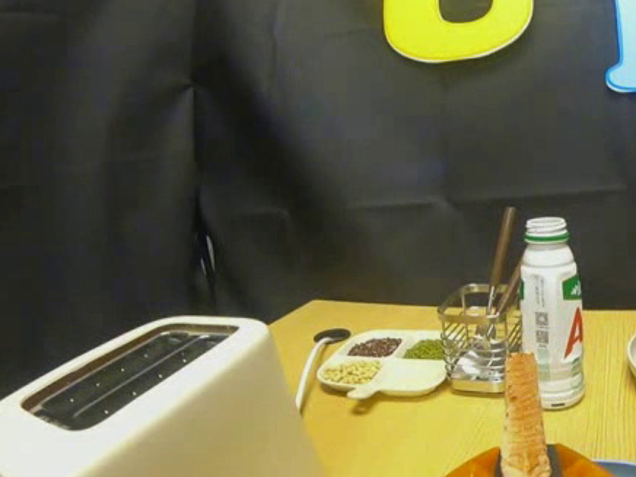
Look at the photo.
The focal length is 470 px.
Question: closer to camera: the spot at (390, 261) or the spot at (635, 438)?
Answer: spot at (635, 438)

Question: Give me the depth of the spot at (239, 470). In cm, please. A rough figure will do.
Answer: 24

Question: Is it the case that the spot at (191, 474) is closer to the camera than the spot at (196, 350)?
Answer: yes

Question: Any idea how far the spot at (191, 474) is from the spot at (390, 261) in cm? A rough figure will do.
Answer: 65

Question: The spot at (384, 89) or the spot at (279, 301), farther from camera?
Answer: spot at (279, 301)

